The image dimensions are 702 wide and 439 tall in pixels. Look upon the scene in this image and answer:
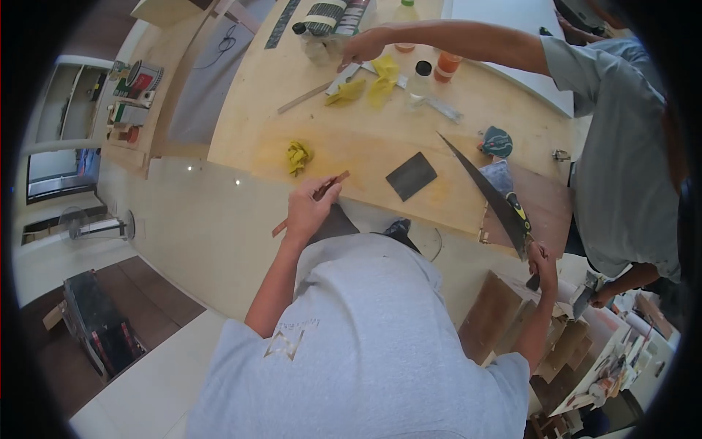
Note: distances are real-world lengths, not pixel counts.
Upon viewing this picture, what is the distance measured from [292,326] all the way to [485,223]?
1.699 ft

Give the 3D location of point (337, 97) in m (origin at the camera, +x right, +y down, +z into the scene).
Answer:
(-0.047, -0.361, 0.530)

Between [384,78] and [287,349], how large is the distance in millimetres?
635

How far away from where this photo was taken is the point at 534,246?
41.1 cm

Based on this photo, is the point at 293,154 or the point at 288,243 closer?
the point at 288,243

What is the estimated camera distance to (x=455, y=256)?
139.2cm

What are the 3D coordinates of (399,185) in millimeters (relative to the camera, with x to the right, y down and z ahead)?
(112, -113, 540)

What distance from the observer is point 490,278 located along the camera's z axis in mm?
1283

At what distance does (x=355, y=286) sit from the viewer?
354 millimetres

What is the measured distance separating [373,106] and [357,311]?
51.1 centimetres

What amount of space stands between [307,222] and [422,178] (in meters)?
0.303

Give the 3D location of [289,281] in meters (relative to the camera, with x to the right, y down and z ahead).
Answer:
(-0.125, 0.098, 0.414)

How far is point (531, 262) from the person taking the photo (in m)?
0.444

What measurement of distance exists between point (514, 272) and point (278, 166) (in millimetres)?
1573

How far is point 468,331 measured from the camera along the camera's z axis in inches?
54.22

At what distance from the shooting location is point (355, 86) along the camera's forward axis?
51.5 cm

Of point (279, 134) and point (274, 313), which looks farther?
point (279, 134)

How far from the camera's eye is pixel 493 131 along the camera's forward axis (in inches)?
18.61

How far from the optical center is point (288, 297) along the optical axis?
40.7 cm

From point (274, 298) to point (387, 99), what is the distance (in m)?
0.555
